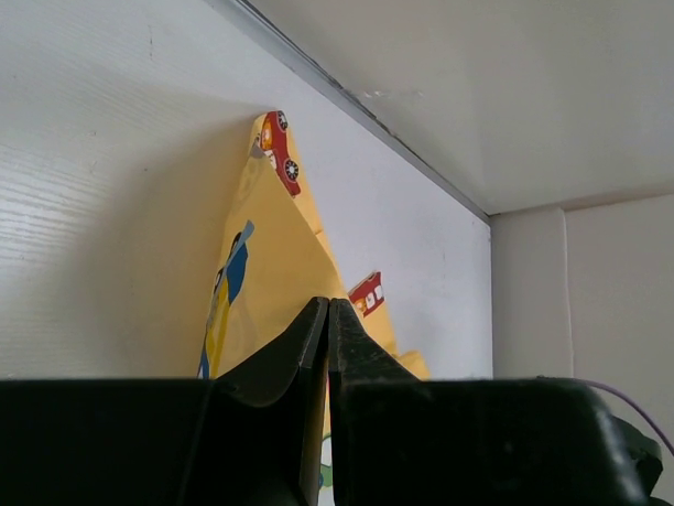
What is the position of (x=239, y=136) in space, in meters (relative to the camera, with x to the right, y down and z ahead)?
(-0.083, -0.100, 0.371)

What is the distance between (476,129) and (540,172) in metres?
0.219

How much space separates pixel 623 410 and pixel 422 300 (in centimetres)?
49.8

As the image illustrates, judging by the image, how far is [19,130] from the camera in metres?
0.240

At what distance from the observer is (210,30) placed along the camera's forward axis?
35.7cm

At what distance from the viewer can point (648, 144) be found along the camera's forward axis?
0.654 meters

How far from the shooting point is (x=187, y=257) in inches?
12.58

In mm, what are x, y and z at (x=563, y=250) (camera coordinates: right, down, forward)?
(487, -5, 914)

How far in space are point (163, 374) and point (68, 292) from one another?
8.4 cm

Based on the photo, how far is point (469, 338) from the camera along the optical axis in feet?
2.594

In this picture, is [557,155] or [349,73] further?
[557,155]

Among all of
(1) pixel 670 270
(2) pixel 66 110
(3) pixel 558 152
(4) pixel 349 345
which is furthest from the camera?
(1) pixel 670 270

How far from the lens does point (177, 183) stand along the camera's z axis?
0.318 metres

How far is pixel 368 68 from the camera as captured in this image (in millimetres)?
497

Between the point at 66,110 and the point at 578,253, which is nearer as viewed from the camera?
the point at 66,110

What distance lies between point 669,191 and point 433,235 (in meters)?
0.510

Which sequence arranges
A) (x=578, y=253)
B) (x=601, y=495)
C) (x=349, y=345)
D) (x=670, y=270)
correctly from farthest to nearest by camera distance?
(x=578, y=253) → (x=670, y=270) → (x=349, y=345) → (x=601, y=495)

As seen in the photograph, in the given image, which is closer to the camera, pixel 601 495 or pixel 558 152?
pixel 601 495

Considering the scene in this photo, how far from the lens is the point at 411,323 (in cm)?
60.1

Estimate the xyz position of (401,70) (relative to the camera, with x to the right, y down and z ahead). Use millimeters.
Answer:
(74, -211, 497)

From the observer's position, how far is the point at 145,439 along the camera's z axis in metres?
0.031

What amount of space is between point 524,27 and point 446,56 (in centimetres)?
8.2

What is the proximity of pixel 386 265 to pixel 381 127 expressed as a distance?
0.193m
